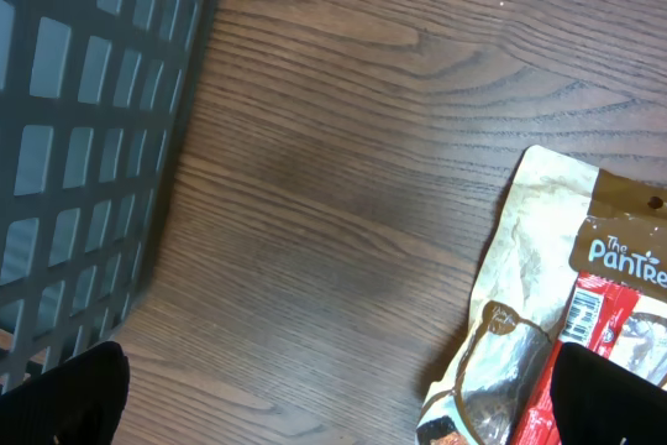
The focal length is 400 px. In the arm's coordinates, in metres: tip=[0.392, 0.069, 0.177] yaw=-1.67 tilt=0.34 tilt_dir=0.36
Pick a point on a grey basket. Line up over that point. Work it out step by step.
Grey basket: pixel (64, 104)
Where the gripper would land: (373, 234)
Gap right in the picture ~ -0.105 m
Gap up in the picture ~ 0.067 m
Picture right, in the arm's axes = (cos(yaw), sin(yaw)) = (cos(-1.67), sin(-1.67)) = (-0.099, -0.995)
Picture up, in the arm's axes = (-sin(yaw), cos(yaw)) = (0.995, -0.099)
Move = gap right * picture right + gap up * picture up = -0.105 * (-0.099, -0.995) + 0.067 * (0.995, -0.099) = (0.077, 0.098) m
New position = tip + move = (0.392, 0.069) + (0.077, 0.098) = (0.469, 0.167) m
Distance to move = sqrt(0.077**2 + 0.098**2) = 0.125 m
Lined up to begin with (within 0.02 m)? 0.125 >= 0.02, so no
